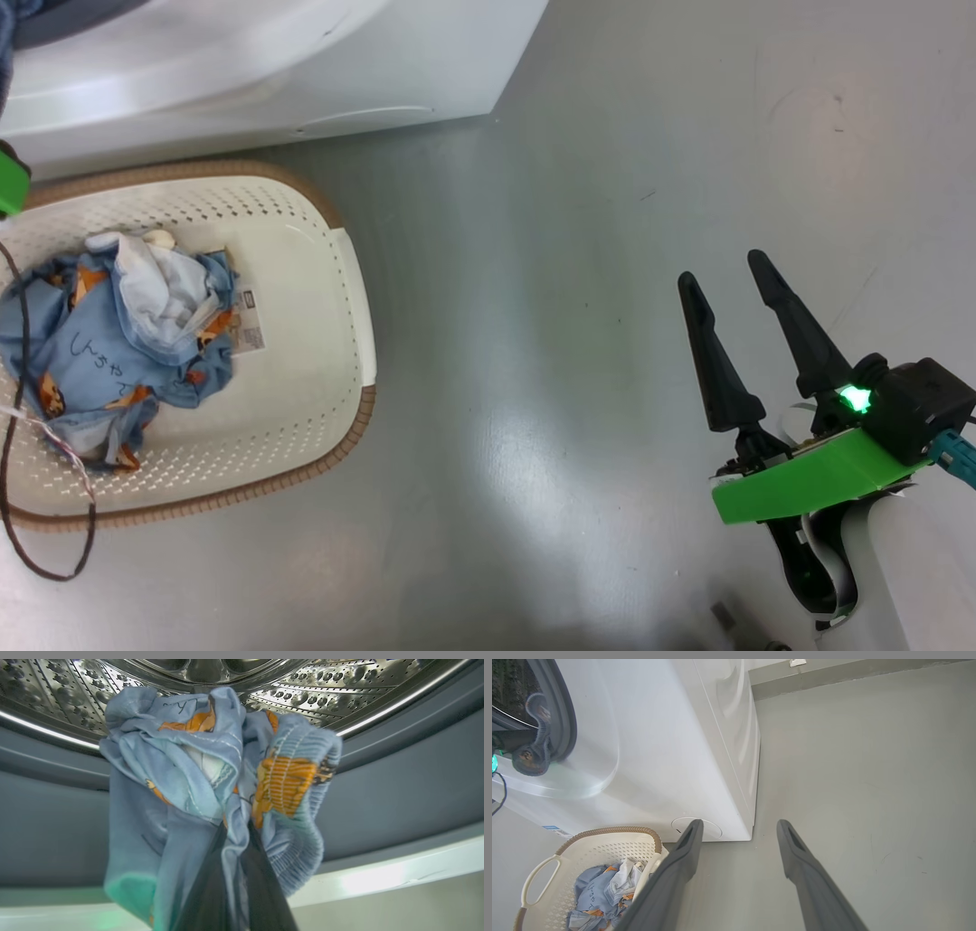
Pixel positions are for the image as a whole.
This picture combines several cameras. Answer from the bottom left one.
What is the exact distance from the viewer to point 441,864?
0.13m

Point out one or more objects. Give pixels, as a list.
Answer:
- steel drum (57, 693)
- garment (181, 773)
- gasket (397, 792)

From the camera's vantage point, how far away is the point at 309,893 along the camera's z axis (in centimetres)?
16.1

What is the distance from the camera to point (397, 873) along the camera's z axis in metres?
0.14
